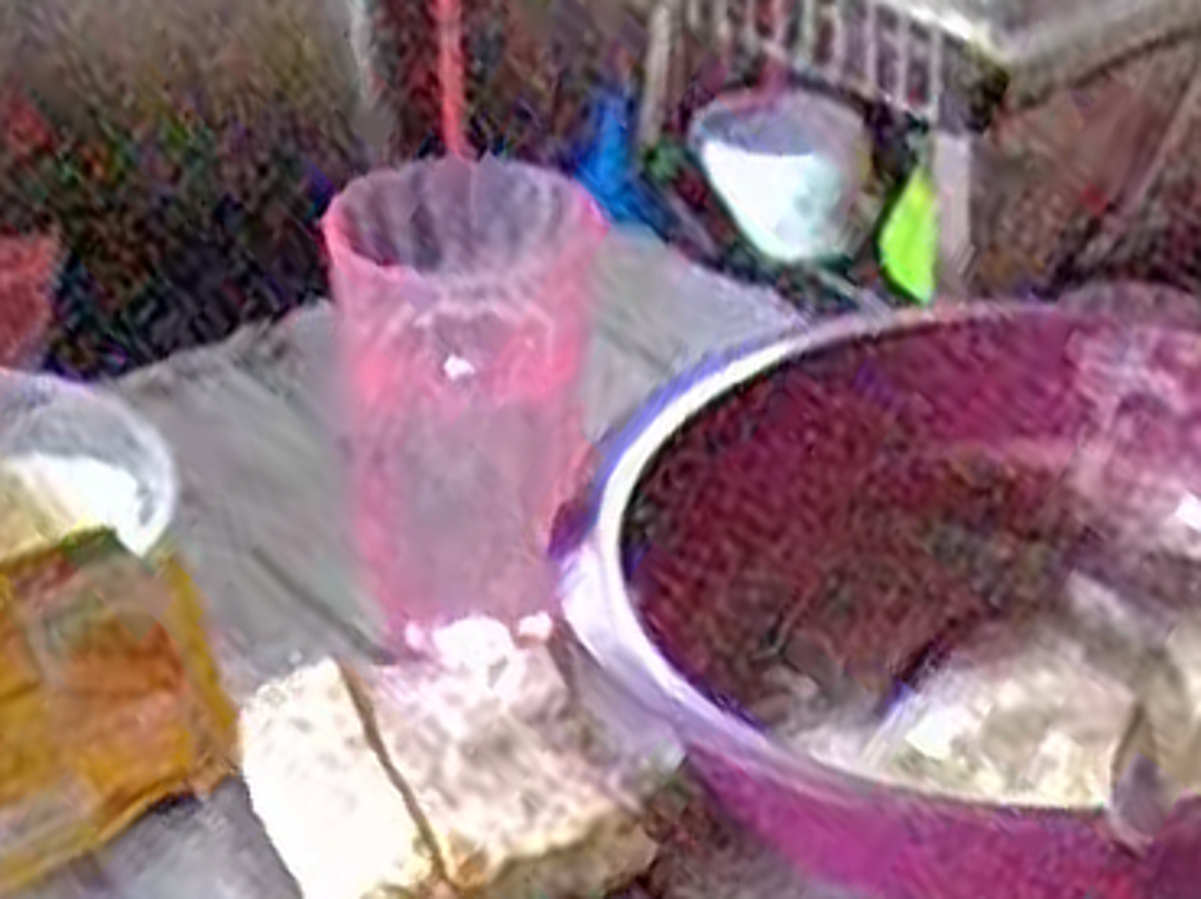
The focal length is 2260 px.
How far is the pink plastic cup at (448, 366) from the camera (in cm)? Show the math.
Edges: (454, 156), (506, 617)
Physical size ≈ 12.9 cm
Size in pixels = sqrt((506 - 454)^2 + (617 - 156)^2) = 464 px
Distance = focal length * physical size / size in pixels = 2260 * 12.9 / 464 = 62.8 cm
